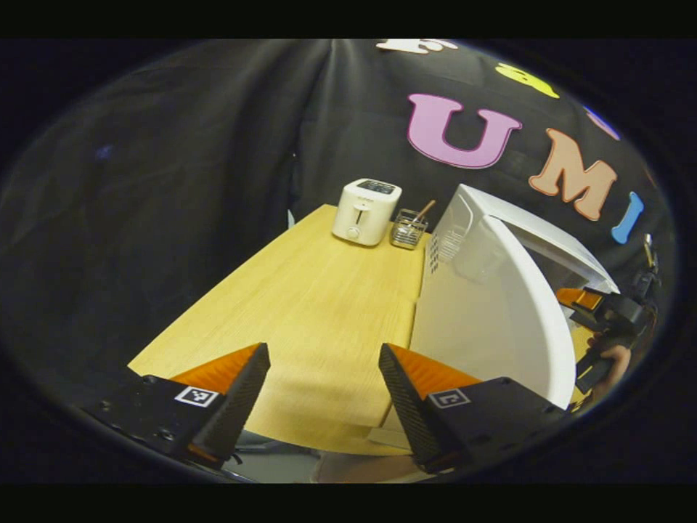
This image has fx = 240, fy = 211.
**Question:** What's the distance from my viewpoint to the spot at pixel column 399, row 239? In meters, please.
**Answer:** Roughly 0.609 m.

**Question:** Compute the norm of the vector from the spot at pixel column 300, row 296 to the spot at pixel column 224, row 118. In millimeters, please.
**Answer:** It's about 472 mm.

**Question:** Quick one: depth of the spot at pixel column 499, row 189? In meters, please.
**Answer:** The spot at pixel column 499, row 189 sits about 0.536 m away.

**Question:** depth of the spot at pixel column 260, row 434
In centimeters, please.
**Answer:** Around 18.2 cm.

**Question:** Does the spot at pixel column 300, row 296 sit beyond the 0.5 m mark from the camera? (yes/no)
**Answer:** No.

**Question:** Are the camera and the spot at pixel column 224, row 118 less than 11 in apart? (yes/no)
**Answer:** No.

